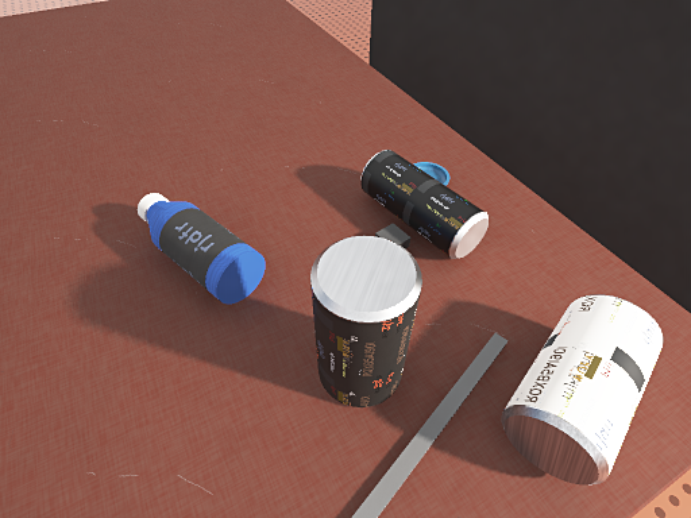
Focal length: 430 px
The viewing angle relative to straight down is 42 deg.
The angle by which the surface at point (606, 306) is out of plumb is 66 deg.
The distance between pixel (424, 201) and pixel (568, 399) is 21 centimeters.
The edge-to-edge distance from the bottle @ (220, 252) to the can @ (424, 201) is 14 centimeters.
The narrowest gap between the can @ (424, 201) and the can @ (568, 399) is 10 centimeters.
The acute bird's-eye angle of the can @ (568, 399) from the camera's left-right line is 49 deg.
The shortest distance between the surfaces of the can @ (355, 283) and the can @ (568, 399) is 7 centimeters.
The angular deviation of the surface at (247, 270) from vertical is 0 deg.
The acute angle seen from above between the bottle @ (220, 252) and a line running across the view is 41 deg.
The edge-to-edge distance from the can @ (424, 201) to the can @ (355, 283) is 10 centimeters.
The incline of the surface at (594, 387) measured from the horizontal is 3 deg.
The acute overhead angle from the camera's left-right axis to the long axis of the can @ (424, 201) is 51 deg.
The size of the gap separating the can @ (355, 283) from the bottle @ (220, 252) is 9 centimeters.
